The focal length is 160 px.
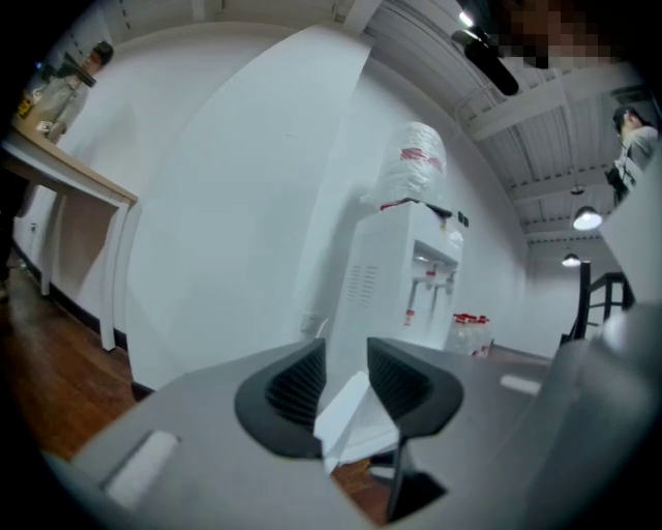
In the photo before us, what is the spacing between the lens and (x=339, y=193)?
69.6 centimetres

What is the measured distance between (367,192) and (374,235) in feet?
1.388

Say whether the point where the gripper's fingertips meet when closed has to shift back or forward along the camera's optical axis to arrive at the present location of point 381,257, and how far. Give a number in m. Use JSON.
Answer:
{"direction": "forward", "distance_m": 0.282}

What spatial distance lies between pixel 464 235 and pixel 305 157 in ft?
4.570

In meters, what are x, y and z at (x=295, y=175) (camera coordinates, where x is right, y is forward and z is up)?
(-0.112, 0.404, 0.251)

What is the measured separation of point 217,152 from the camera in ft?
1.054

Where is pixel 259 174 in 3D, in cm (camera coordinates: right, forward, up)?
(-20.6, 36.7, 24.2)

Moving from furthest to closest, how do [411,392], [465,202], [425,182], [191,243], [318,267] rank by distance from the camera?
[465,202] → [318,267] → [425,182] → [191,243] → [411,392]

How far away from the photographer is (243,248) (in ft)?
1.169

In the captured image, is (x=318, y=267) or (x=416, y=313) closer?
(x=416, y=313)

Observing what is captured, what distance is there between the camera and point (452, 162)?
3.538 ft

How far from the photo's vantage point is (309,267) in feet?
2.143

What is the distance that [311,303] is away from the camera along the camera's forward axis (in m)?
0.656

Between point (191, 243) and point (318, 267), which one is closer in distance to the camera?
point (191, 243)

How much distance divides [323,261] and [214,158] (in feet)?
1.748

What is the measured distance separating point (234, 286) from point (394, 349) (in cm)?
38.9

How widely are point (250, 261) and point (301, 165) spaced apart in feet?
1.019

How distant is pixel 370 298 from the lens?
38.9cm

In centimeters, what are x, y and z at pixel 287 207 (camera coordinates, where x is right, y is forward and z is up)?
(-12.8, 39.7, 15.0)

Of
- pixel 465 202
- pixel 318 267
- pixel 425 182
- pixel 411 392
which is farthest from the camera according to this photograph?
pixel 465 202

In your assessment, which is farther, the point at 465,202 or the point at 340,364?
the point at 465,202

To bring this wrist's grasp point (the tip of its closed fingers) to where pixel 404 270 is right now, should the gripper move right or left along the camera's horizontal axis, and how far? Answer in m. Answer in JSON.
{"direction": "right", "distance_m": 0.144}

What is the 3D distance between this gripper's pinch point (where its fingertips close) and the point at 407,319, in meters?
0.324

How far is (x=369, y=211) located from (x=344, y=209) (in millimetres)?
135

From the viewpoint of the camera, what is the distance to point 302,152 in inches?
16.20

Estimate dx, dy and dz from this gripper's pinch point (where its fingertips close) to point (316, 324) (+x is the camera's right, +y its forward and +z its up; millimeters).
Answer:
(-91, 553, -221)

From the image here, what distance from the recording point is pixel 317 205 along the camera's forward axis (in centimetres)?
66.1
